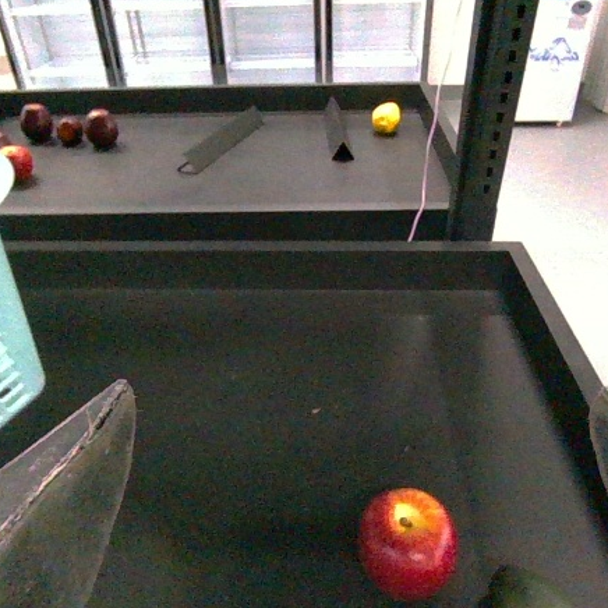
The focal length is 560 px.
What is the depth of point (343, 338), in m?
0.74
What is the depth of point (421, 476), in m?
0.56
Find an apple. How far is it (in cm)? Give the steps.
Position in the image: (409, 540)
Edge pixels: (360, 544), (456, 544)
Size in pixels = 456 − 360 = 96 px
Real size ≈ 7.7 cm
Distance from the camera = focal length × real size / size in pixels = 560 × 7.7 / 96 = 44.9 cm
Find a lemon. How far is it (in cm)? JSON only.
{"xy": [388, 116], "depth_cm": 134.0}
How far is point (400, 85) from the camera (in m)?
1.49
